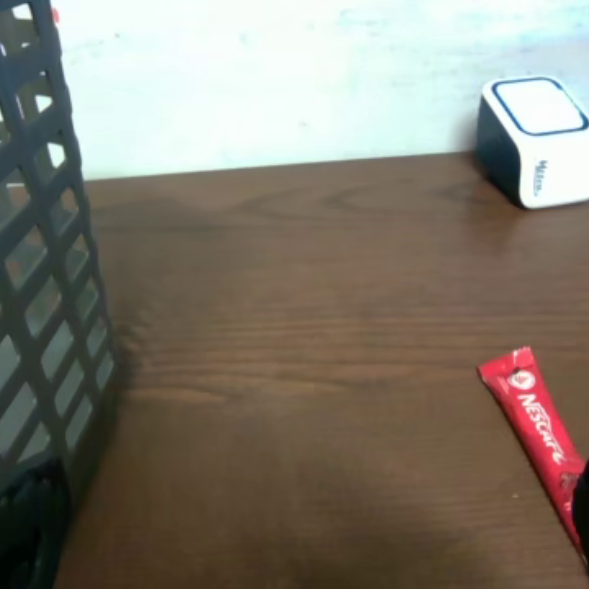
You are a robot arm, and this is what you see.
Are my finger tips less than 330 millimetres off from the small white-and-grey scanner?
No.
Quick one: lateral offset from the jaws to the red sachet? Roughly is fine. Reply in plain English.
For the red sachet: 115 millimetres right.
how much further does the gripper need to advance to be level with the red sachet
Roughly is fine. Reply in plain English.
About 188 millimetres along the axis.
